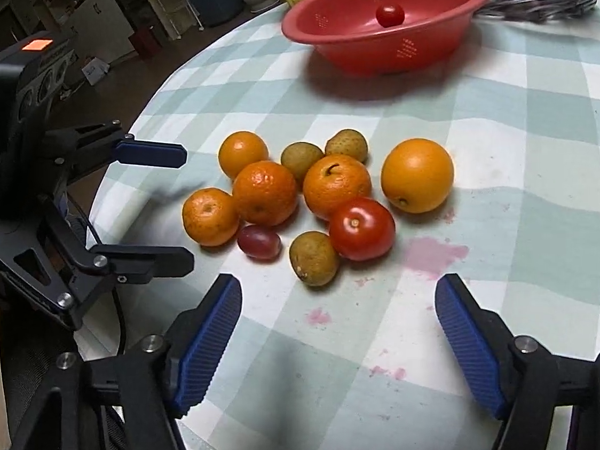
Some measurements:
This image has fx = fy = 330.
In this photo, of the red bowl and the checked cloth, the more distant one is the red bowl.
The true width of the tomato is 31 millimetres.
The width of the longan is 22 millimetres.
